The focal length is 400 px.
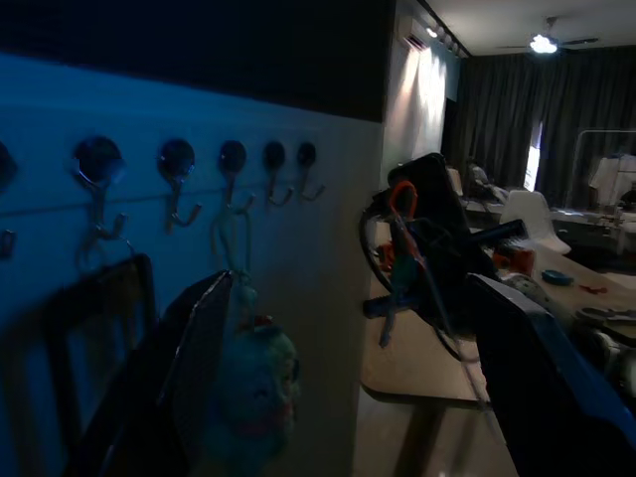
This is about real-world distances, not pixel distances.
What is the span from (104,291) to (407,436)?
0.628 meters

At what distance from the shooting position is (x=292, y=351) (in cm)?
27.0

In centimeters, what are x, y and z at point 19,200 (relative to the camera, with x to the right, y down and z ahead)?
(-10.9, -1.4, 14.2)

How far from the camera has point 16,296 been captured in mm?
145

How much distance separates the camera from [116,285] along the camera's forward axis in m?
0.177

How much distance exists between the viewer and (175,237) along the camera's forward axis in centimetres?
20.8

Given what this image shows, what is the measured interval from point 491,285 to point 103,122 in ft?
0.532

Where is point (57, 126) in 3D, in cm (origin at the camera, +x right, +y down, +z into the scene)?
(-10.1, -4.4, 15.0)

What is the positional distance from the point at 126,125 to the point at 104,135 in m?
0.012

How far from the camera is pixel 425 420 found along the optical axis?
0.643 metres

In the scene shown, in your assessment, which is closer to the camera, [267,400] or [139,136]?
[139,136]

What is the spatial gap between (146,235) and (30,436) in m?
0.093

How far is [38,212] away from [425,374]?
538 mm

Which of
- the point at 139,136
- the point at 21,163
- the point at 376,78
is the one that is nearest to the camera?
the point at 21,163

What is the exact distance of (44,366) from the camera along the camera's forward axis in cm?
15.6

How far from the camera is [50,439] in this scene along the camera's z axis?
16.1 centimetres

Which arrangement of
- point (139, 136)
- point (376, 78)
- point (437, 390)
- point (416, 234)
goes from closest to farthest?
point (139, 136)
point (416, 234)
point (376, 78)
point (437, 390)

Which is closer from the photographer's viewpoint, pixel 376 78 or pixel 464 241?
pixel 464 241

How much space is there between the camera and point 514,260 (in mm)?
909

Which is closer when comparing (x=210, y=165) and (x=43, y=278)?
(x=43, y=278)

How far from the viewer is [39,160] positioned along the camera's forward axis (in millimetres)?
145

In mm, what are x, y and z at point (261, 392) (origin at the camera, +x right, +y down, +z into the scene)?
(-35, 94, 242)

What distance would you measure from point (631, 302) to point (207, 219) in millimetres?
978
